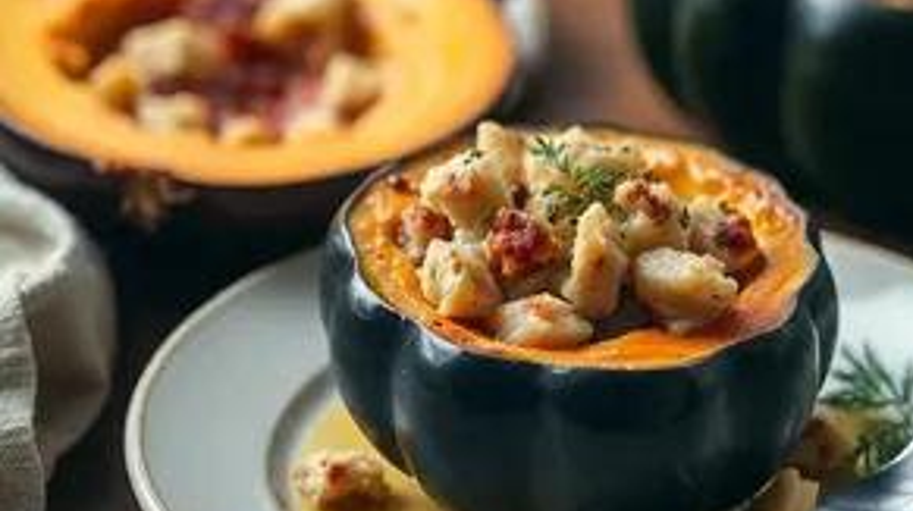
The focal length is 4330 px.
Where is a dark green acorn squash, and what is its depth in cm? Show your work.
Pixel: (585, 399)
Endpoints: (334, 374), (817, 380)
Size in pixels = sqrt((817 - 334)^2 + (380 - 374)^2) = 483 px
Actual size ≈ 11.8 cm
Depth = focal length * actual size / size in pixels = 4330 * 11.8 / 483 = 105.8 cm
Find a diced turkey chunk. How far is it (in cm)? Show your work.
Pixel: (597, 264)
Endpoints: (594, 321), (600, 205)
Size in pixels = sqrt((600 - 594)^2 + (321 - 205)^2) = 116 px
Actual size ≈ 2.8 cm
Depth = focal length * actual size / size in pixels = 4330 * 2.8 / 116 = 104.5 cm
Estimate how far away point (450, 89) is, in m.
1.263
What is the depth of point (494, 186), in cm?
108.6
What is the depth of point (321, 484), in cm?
110.1
